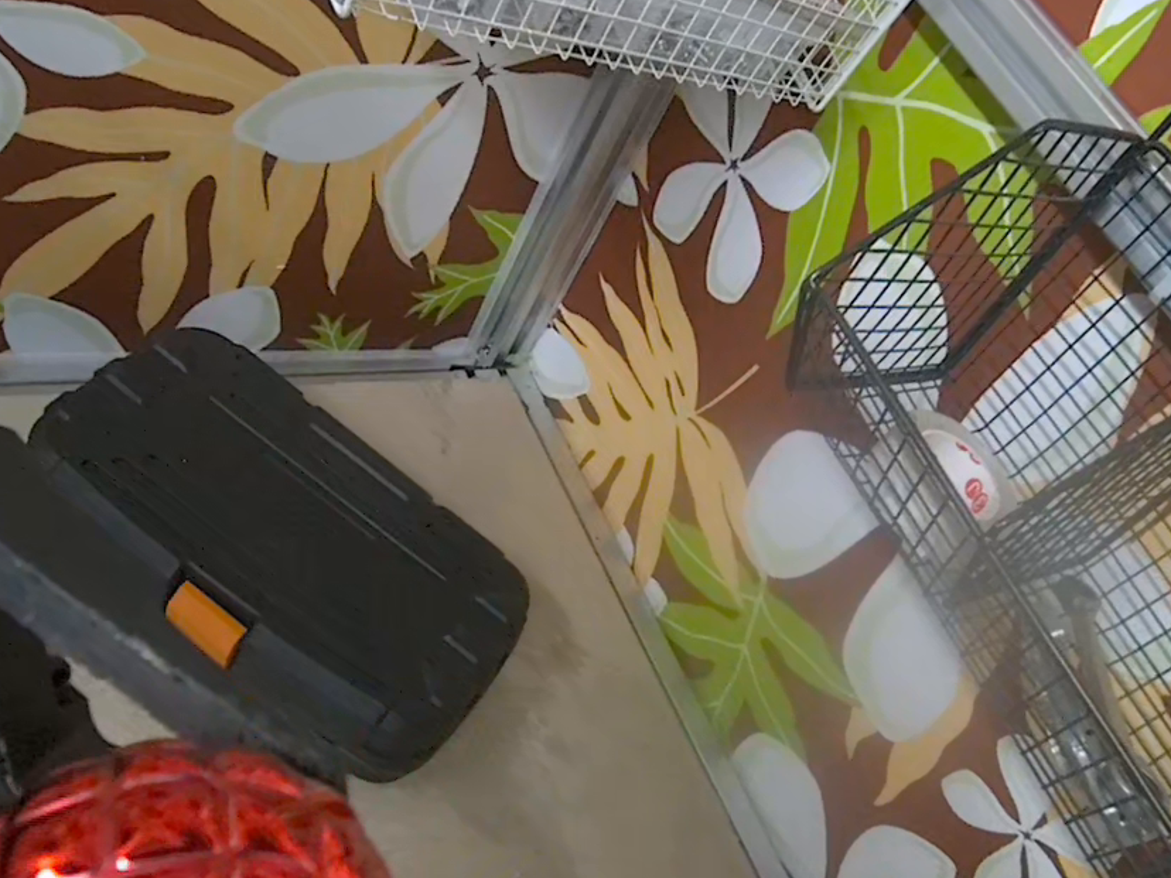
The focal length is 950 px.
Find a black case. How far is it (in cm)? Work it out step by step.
Position in the image: (190, 446)
Opposite edges: (76, 391), (470, 707)
Apparent size = √((470 - 76)² + (707 - 391)²) = 505 px
Real size ≈ 24.2 cm
Depth = focal length × real size / apparent size = 950 × 24.2 / 505 = 45.5 cm
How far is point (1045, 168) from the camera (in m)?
0.42
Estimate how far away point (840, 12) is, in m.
0.43
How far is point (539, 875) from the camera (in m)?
0.53
